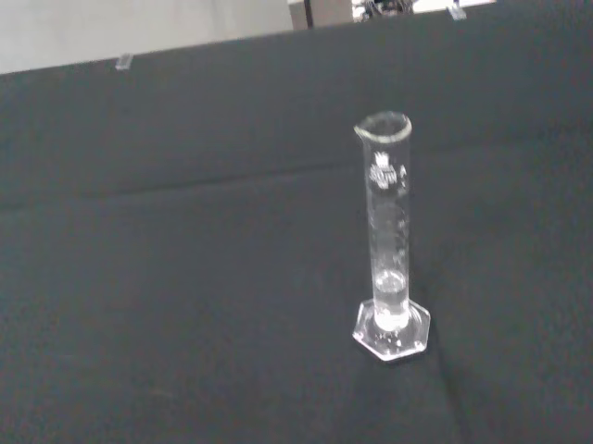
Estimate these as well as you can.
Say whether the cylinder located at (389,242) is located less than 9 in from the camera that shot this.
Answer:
No.
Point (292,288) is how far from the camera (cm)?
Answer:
~49.8 cm.
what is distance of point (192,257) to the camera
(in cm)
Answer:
~54.1 cm.
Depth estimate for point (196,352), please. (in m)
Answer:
~0.461 m.
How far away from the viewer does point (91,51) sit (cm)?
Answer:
~181.0 cm.
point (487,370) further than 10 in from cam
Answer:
Yes.
